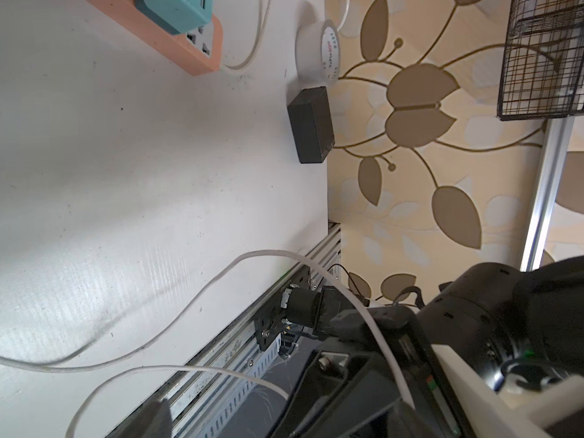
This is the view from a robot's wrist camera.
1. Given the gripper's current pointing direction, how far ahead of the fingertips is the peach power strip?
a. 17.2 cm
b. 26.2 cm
b.
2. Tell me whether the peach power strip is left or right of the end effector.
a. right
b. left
b.
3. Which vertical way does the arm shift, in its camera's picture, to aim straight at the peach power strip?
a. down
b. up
b.
